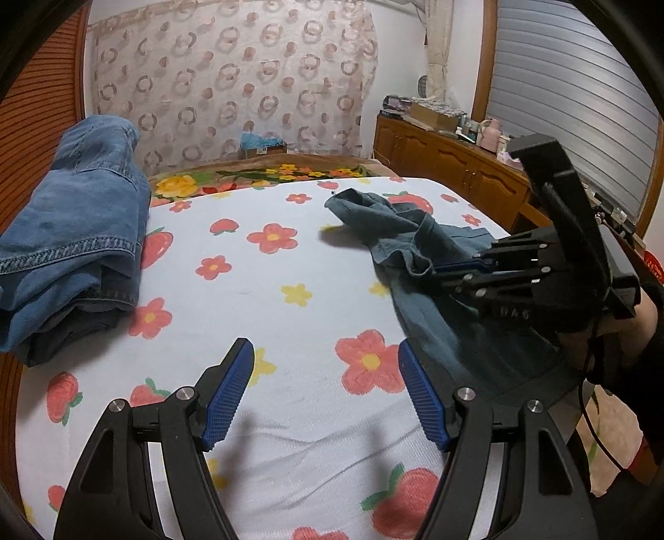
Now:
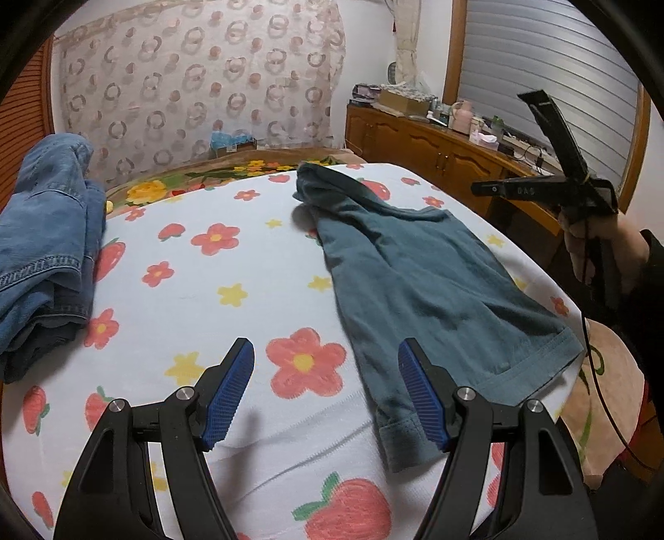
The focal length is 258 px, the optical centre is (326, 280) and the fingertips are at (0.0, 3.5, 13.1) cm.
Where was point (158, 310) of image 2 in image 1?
[216, 303]
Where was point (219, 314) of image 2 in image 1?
[283, 312]
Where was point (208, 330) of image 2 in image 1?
[274, 327]
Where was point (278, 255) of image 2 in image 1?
[338, 259]
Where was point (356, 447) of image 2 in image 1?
[418, 440]
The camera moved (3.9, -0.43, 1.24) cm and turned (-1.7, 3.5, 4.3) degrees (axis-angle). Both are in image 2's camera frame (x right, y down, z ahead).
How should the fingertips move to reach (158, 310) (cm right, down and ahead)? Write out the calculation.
Match in image 1: (216, 303)
Lens distortion: too large to triangulate
Estimated depth: about 17.9 cm
Right of the camera: about -13.8 cm
Down from the camera: about 2.4 cm
Offset = (right, down, depth) - fingertips = (-13.8, 2.4, 17.9) - (0.0, 3.5, 13.1) = (-13.8, -1.1, 4.8) cm
If I closed now, would that point be between the fingertips? no
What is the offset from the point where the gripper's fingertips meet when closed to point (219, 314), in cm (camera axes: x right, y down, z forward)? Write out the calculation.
Match in image 1: (283, 312)
Lens distortion: too large to triangulate
Estimated depth: about 18.4 cm
Right of the camera: about -8.1 cm
Down from the camera: about 2.6 cm
Offset = (right, down, depth) - fingertips = (-8.1, 2.6, 18.4) - (0.0, 3.5, 13.1) = (-8.1, -0.9, 5.3) cm
If I closed now, would that point be between the fingertips? no
